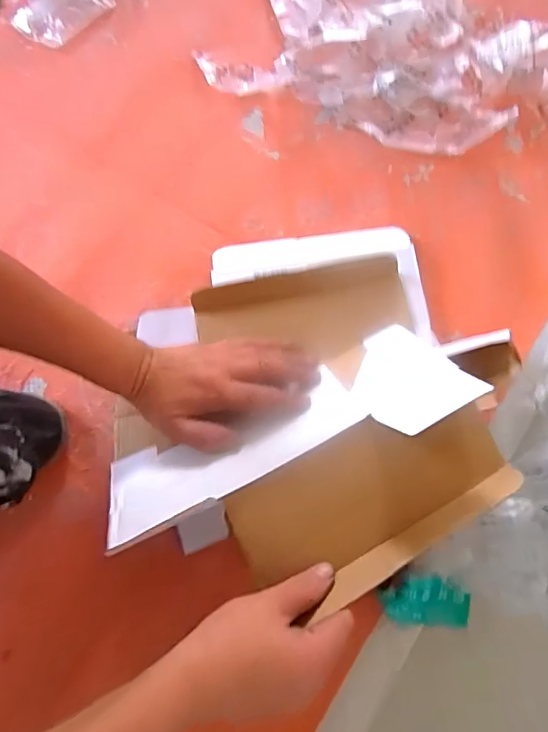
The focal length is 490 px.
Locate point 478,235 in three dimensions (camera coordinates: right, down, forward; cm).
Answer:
(23.6, -15.4, 52.5)

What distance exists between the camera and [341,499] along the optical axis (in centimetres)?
40.7

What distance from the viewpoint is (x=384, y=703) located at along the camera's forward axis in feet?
1.758

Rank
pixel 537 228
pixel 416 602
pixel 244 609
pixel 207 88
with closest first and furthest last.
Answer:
pixel 244 609
pixel 416 602
pixel 537 228
pixel 207 88

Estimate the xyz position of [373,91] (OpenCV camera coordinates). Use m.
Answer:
(0.121, -0.334, 0.536)

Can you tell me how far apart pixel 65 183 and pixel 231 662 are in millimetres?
502

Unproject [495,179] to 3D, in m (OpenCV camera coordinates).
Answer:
(0.260, -0.221, 0.523)

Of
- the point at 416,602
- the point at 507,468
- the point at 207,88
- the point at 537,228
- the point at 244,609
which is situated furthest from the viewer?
the point at 207,88

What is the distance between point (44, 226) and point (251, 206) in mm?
233

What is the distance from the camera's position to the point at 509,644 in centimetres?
53.1

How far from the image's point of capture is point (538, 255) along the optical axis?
0.513m

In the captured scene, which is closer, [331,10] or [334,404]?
[334,404]

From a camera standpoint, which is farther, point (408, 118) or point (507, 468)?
point (408, 118)

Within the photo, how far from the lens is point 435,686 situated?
538 millimetres

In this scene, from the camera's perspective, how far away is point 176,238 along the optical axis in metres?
0.547

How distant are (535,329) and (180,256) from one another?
394mm

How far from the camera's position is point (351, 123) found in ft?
1.772

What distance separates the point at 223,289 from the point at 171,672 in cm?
30.2

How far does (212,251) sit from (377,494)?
0.305 m

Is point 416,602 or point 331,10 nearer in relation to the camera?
point 416,602

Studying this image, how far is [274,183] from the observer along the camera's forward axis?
549 mm

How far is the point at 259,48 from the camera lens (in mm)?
573

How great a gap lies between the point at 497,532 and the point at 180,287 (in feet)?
1.269
